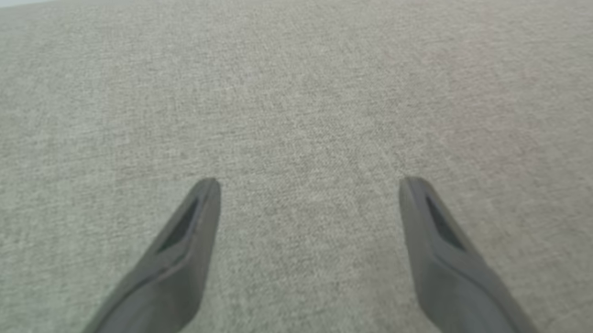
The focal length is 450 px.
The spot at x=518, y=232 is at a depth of twelve centimetres.
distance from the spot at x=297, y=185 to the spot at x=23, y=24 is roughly twenty centimetres
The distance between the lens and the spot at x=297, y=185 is fourteen centimetres.
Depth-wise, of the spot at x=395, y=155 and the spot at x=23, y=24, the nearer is the spot at x=395, y=155.
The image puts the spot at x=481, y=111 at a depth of sixteen centimetres.
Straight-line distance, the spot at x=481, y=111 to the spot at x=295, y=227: nine centimetres.
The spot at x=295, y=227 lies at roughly thirteen centimetres from the camera.
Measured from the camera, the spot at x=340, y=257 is twelve centimetres away.
